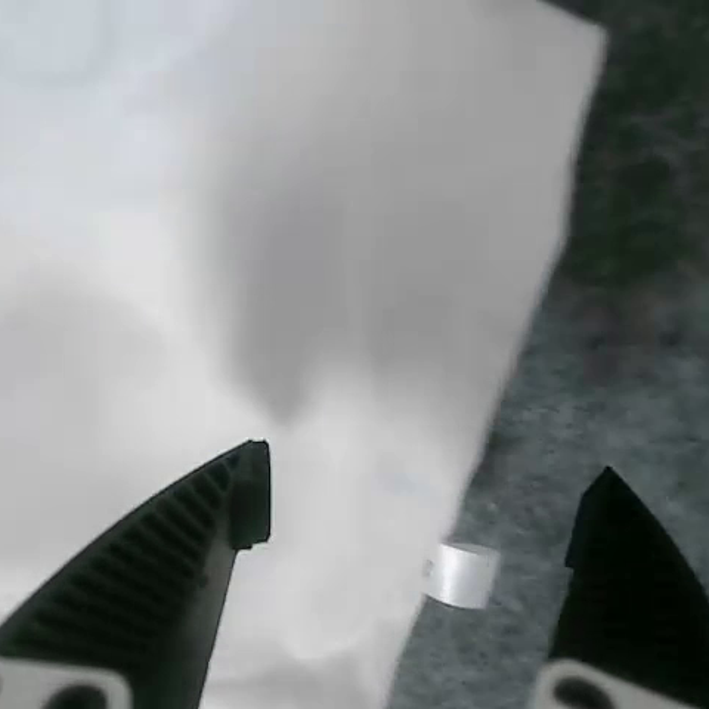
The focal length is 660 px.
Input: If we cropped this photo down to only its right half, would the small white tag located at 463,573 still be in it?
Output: yes
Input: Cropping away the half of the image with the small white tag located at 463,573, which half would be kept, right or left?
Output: left
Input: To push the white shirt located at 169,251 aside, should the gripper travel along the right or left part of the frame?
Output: left
